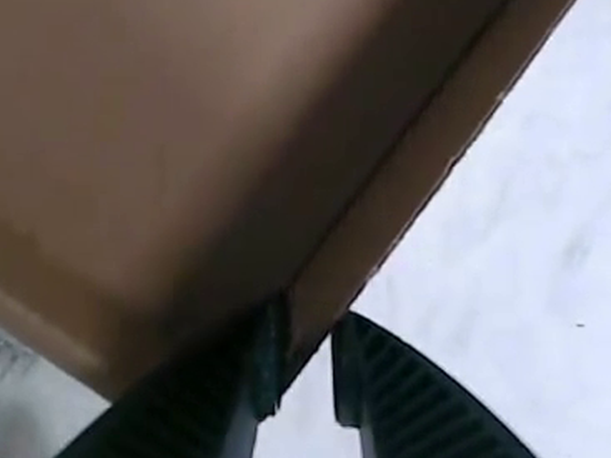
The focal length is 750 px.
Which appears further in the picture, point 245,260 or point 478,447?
point 245,260

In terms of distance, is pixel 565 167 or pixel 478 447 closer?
pixel 478 447

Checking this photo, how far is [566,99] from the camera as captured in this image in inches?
6.79

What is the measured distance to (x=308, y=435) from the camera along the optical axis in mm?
160

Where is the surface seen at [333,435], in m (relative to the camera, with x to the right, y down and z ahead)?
(0.006, 0.045, 0.161)

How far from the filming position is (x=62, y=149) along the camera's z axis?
0.510 ft

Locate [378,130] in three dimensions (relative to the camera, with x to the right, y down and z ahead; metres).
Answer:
(0.016, -0.022, 0.165)

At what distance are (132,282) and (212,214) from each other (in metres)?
0.021

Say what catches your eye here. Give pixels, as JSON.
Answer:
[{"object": "box wall", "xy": [466, 117]}]

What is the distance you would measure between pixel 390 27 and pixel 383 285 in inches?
2.27

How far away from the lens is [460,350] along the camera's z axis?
16.7 centimetres

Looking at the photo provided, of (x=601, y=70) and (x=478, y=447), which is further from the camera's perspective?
(x=601, y=70)

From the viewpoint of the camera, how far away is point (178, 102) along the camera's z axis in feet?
0.524

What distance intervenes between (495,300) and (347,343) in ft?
0.186

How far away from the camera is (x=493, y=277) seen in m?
0.168

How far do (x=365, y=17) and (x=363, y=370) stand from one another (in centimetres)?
8.6

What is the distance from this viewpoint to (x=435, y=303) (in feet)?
0.546

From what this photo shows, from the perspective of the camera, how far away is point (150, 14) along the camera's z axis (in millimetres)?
160
